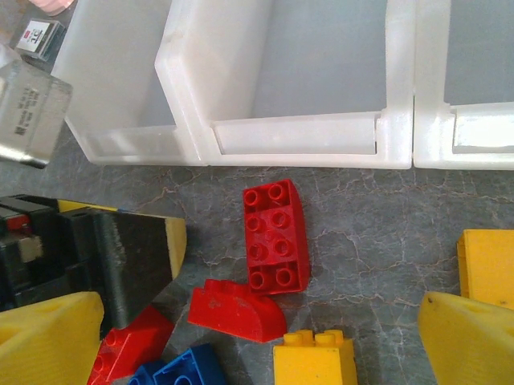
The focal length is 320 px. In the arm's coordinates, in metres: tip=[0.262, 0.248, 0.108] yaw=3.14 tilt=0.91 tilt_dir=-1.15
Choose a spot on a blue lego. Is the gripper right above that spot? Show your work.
Blue lego: at (197, 366)
Where the gripper would land: (340, 305)
Offset right in the image ≈ -0.075 m
Offset up in the image ≈ -0.032 m
Image right, in the arm's axes = (cos(yaw), sin(yaw)) = (cos(3.14), sin(3.14)) = (-1.000, 0.002)
Image up, in the arm's axes = (-sin(yaw), cos(yaw)) = (-0.002, -1.000)
Move = offset right * image right + offset up * image up = -0.075 * (-1.000, 0.002) + (-0.032) * (-0.002, -1.000) = (0.075, 0.032) m
Goal = tip + move = (0.262, 0.248) + (0.075, 0.032) = (0.337, 0.280) m
Distance to move = sqrt(0.075^2 + 0.032^2) = 0.082 m
Lined up (within 0.02 m)? 0.082 >= 0.02, so no
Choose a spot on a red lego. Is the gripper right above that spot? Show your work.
Red lego: at (223, 306)
Where the gripper would land: (340, 305)
Offset right in the image ≈ -0.053 m
Offset up in the image ≈ -0.001 m
Image right, in the arm's axes = (cos(yaw), sin(yaw)) = (cos(3.14), sin(3.14)) = (-1.000, 0.002)
Image up, in the arm's axes = (-sin(yaw), cos(yaw)) = (-0.002, -1.000)
Move = offset right * image right + offset up * image up = -0.053 * (-1.000, 0.002) + (-0.001) * (-0.002, -1.000) = (0.053, 0.001) m
Goal = tip + move = (0.262, 0.248) + (0.053, 0.001) = (0.315, 0.249) m
Distance to move = sqrt(0.053^2 + 0.001^2) = 0.053 m
Lined up (within 0.02 m)? 0.053 >= 0.02, so no
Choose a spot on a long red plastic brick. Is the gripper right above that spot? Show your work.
Long red plastic brick: at (127, 348)
Where the gripper would land: (340, 305)
Offset right in the image ≈ -0.118 m
Offset up in the image ≈ -0.024 m
Image right, in the arm's axes = (cos(yaw), sin(yaw)) = (cos(3.14), sin(3.14)) = (-1.000, 0.002)
Image up, in the arm's axes = (-sin(yaw), cos(yaw)) = (-0.002, -1.000)
Move = offset right * image right + offset up * image up = -0.118 * (-1.000, 0.002) + (-0.024) * (-0.002, -1.000) = (0.118, 0.024) m
Goal = tip + move = (0.262, 0.248) + (0.118, 0.024) = (0.380, 0.272) m
Distance to move = sqrt(0.118^2 + 0.024^2) = 0.120 m
Lined up (within 0.02 m)? 0.120 >= 0.02, so no
